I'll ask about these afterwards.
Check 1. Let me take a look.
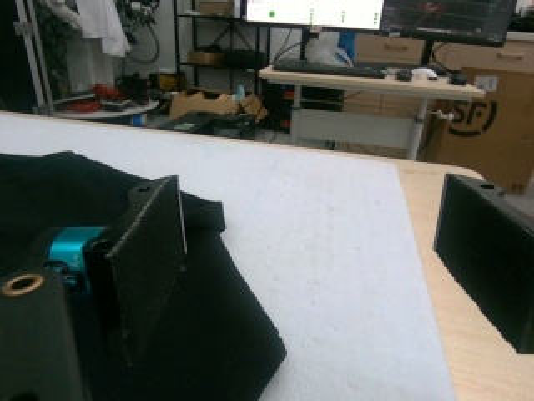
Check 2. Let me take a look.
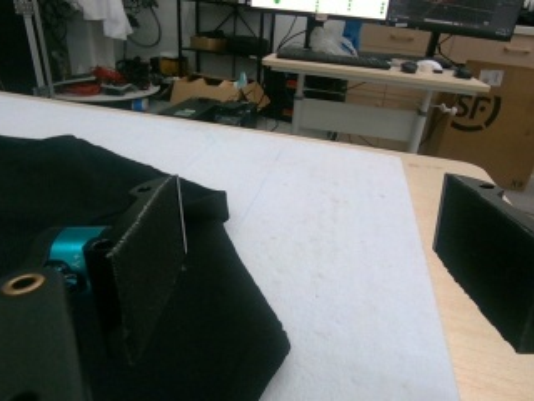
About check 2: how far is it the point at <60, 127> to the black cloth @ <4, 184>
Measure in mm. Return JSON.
{"value_mm": 153}

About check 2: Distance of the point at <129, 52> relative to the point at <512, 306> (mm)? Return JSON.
{"value_mm": 3681}

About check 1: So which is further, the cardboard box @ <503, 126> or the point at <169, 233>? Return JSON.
{"value": "cardboard box @ <503, 126>"}

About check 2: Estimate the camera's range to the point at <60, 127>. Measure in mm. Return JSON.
{"value_mm": 394}

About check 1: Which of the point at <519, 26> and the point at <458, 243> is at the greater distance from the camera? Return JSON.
{"value": "point at <519, 26>"}

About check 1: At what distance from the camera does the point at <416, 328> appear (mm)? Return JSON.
{"value_mm": 180}

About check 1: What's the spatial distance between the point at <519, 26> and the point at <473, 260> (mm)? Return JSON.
{"value_mm": 2646}

